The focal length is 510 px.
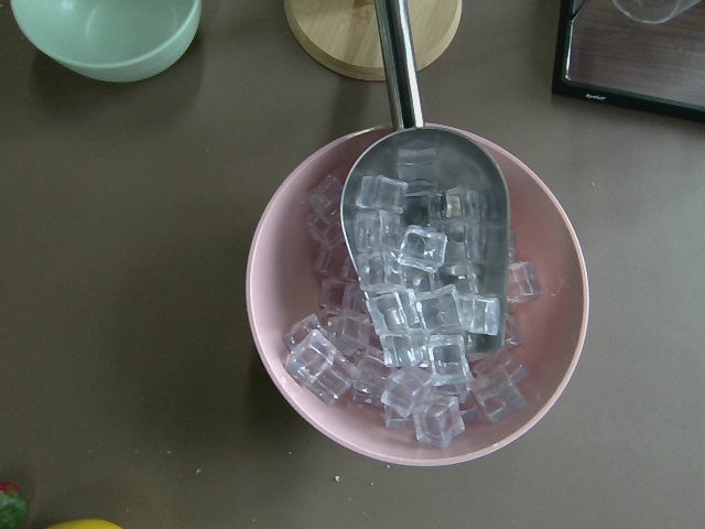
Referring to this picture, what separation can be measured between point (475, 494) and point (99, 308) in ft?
1.010

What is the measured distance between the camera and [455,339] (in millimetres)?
299

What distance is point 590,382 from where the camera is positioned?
388 mm

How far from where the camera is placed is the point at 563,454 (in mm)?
377

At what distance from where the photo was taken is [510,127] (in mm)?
426

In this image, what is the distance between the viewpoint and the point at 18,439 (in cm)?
35.8

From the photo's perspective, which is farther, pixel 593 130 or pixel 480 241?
pixel 593 130

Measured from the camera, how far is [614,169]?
16.67 inches

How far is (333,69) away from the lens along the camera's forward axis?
42.5cm

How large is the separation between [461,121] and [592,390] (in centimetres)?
23.6

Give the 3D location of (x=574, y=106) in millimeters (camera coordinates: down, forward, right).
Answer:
(-133, 432, 187)

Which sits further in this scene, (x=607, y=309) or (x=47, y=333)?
(x=607, y=309)

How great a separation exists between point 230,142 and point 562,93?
0.918 feet

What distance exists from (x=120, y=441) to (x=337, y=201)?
0.754ft

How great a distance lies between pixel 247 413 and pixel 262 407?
12mm

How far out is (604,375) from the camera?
1.279 feet

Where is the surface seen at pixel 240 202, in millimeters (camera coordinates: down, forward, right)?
(-48, 401, -89)

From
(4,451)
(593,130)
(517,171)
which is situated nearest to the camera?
(517,171)

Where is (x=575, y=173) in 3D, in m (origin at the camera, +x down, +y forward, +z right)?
(-0.074, 0.421, 0.183)

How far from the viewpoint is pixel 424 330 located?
11.88 inches

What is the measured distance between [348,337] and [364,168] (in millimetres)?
109

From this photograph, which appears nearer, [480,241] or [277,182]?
[480,241]

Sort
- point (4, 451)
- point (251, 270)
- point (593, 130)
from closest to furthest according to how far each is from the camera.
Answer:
point (251, 270) → point (4, 451) → point (593, 130)
